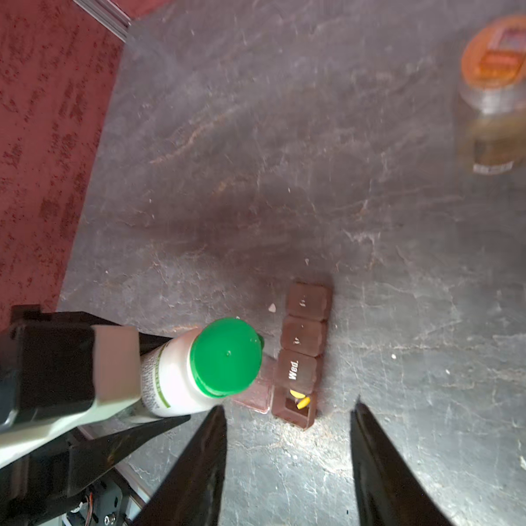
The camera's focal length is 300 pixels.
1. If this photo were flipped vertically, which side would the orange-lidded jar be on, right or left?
right
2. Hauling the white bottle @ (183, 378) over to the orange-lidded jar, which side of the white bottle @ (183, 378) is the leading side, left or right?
right
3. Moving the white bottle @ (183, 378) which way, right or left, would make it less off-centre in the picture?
right
